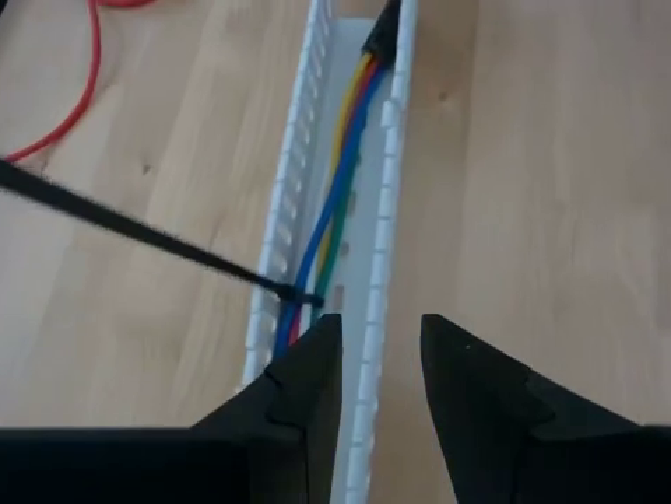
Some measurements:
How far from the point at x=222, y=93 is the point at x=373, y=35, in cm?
9.7 centimetres.
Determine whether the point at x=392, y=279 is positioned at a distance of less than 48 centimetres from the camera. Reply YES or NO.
YES.
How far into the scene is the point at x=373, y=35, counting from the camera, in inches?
9.8 inches.
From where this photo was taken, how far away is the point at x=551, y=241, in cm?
21.3 centimetres.
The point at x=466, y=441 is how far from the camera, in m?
0.077 metres.
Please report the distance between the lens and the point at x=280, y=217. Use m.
0.218 metres.
